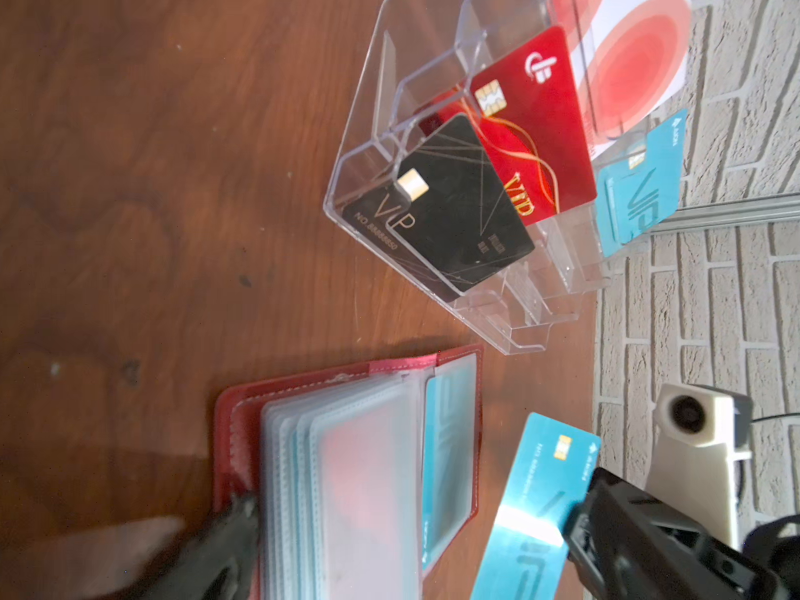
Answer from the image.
Q: Stitching this image onto the left end of a panorama, would the teal credit card located at (526, 553) sit nearer the stitch line than the far edge?
A) yes
B) no
A: A) yes
Q: From the camera's point of view, which way should the gripper move to reach the teal credit card located at (526, 553), left or right?
A) right
B) left
A: A) right
